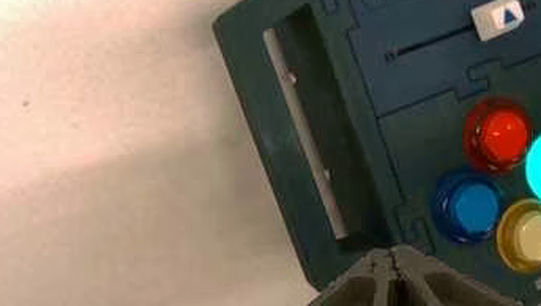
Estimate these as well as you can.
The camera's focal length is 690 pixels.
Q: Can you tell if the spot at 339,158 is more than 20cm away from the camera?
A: Yes
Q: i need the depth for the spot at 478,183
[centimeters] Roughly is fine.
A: 28cm
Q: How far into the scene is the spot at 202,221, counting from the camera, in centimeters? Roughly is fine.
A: 34cm
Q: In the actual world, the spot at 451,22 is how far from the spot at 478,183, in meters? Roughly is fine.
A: 0.07m
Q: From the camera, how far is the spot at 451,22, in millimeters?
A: 282mm
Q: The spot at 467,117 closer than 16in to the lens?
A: Yes
